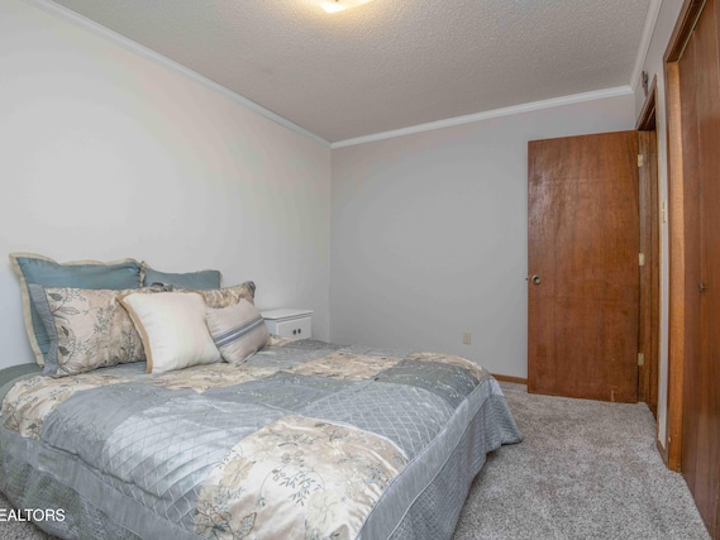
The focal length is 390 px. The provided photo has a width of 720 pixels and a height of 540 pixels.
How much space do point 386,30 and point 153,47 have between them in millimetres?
1537

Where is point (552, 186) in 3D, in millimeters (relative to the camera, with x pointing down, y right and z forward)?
(-680, 1563, 3220)

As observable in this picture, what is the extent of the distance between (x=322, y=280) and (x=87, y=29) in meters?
2.87

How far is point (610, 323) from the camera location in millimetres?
3038

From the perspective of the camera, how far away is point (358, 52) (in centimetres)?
262

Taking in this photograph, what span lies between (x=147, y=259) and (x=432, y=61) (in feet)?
7.78

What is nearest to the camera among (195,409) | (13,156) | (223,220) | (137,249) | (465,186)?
(195,409)

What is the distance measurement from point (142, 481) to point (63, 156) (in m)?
1.98

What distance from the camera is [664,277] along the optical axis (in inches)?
83.9

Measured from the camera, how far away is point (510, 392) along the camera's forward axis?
3.22m

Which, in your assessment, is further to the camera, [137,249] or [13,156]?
[137,249]

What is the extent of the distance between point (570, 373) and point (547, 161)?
5.62 feet

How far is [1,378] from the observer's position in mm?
1816

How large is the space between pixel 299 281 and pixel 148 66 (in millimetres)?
2211

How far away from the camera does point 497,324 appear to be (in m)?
3.63

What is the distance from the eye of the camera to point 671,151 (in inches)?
76.5

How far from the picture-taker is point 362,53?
264cm

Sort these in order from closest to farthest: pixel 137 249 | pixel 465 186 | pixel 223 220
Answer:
1. pixel 137 249
2. pixel 223 220
3. pixel 465 186

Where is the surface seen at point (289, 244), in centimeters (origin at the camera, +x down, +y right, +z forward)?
(-25, -71, 391)

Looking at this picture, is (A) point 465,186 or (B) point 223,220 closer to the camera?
(B) point 223,220

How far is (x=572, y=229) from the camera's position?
3.16 meters

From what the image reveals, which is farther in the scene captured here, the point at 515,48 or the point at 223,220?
the point at 223,220

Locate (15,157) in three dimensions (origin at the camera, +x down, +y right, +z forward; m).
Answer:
(-0.59, -1.80, 2.03)
